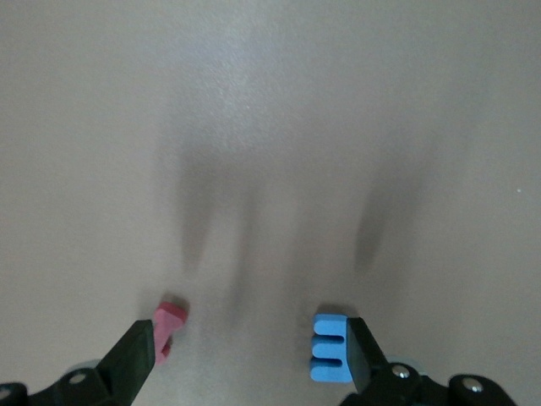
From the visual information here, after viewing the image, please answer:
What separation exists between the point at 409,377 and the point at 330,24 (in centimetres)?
15.5

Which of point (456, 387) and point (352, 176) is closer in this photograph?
point (456, 387)

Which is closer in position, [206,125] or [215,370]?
[206,125]

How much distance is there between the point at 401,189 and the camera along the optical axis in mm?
173

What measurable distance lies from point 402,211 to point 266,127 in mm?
85

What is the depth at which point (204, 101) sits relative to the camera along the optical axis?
0.17 meters

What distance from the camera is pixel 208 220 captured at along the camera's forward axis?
175 mm

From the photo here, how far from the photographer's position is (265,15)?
0.522 ft

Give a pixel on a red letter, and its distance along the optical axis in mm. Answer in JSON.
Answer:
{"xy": [169, 326], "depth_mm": 177}

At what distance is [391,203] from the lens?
0.571 ft

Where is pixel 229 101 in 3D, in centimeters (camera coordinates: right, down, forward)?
(-2.2, -5.2, 16.5)

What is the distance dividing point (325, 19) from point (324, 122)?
1.94 inches

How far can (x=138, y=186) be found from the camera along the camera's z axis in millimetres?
171

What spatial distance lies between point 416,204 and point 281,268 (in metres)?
0.08

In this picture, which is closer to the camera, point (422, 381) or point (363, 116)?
point (422, 381)

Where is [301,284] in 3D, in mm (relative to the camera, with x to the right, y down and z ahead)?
(16, 44, 181)

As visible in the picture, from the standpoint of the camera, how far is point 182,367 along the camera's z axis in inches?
7.39

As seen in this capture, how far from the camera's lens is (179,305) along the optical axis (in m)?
0.18
